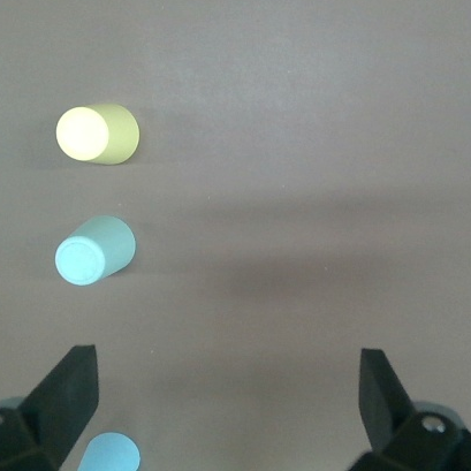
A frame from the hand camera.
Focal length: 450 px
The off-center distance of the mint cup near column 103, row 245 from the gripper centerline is seventeen centimetres left.
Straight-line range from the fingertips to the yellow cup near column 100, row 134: thirty-seven centimetres.
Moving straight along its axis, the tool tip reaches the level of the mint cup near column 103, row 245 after thirty-four centimetres.
